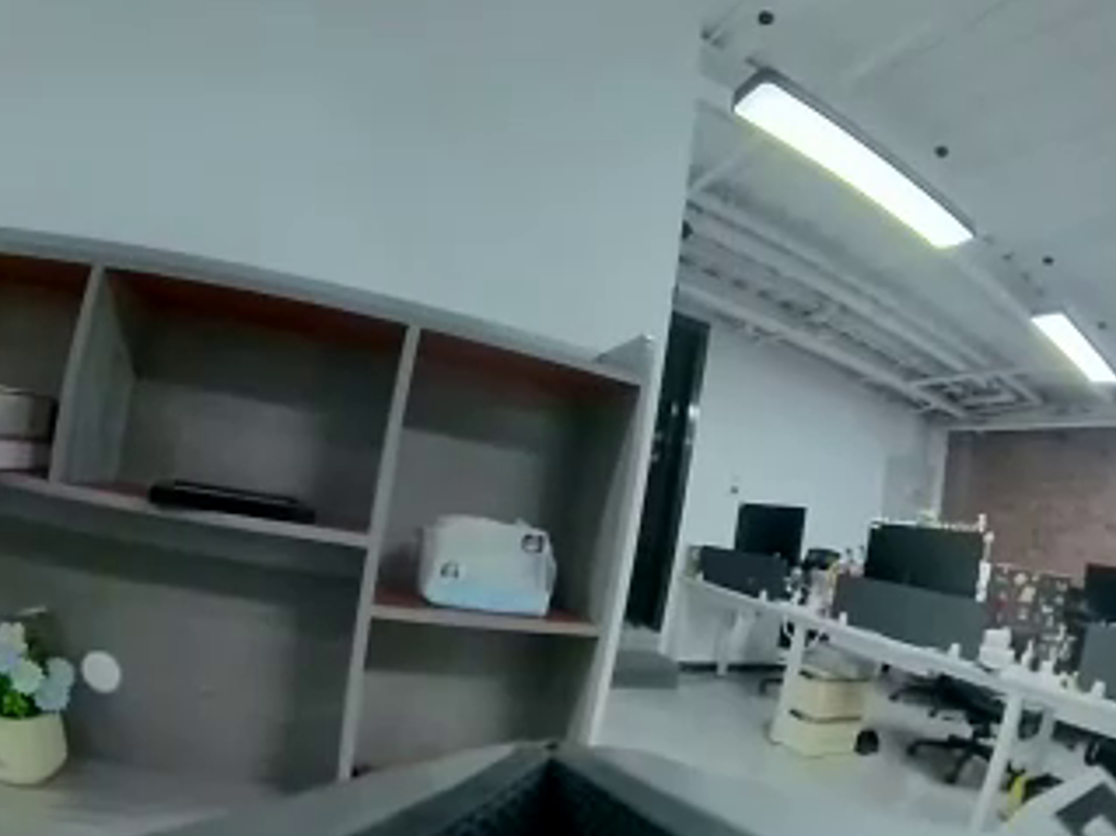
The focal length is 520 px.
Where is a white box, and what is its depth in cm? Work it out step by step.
Location: (491, 561)
Endpoints: (422, 557), (553, 574)
Size in pixels = √((553 − 422)² + (574 − 557)²) = 132 px
Real size ≈ 13.9 cm
Depth = focal length × real size / size in pixels = 520 × 13.9 / 132 = 54.8 cm
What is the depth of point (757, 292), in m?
3.550
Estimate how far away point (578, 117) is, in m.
0.636
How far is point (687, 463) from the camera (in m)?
3.709
